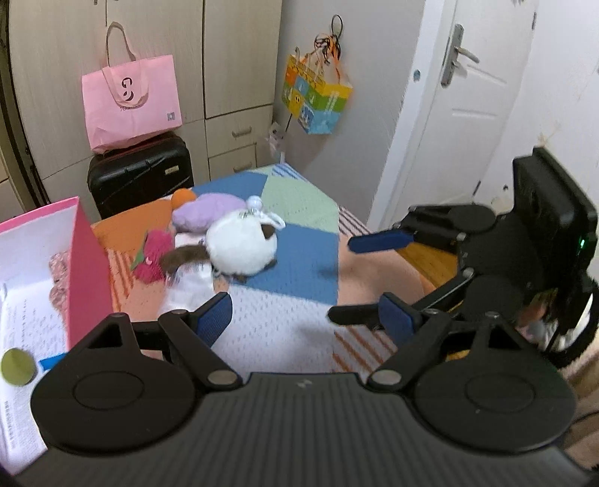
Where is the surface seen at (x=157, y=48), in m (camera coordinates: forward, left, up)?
(0.691, 0.486, 0.610)

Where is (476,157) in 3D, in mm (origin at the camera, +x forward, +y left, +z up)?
(1160, -862, 369)

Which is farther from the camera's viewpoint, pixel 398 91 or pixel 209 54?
pixel 209 54

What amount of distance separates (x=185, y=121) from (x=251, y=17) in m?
0.490

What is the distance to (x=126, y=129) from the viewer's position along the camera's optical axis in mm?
682

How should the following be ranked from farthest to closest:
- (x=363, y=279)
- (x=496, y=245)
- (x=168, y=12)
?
1. (x=168, y=12)
2. (x=363, y=279)
3. (x=496, y=245)

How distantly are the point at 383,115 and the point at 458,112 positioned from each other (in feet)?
1.183

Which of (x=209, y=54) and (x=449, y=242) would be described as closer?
(x=449, y=242)

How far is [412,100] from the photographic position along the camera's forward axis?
2.297 feet

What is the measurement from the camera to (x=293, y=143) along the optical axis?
119.5cm

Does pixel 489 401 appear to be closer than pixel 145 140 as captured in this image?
Yes

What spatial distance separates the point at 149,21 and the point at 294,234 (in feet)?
2.841

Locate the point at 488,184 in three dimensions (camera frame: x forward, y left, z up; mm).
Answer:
(1371, -1098, 275)

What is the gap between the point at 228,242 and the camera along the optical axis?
0.280 m

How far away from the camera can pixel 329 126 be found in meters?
0.903

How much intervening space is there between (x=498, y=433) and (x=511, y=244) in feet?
0.579

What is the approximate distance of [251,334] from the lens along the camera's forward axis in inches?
10.54

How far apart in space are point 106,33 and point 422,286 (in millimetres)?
1047

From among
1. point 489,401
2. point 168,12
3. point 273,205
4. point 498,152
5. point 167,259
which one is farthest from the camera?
point 498,152

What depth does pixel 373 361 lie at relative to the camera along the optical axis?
0.258 m

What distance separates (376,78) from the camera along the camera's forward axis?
725 millimetres

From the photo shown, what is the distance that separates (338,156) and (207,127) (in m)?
0.545

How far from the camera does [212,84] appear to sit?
928 millimetres
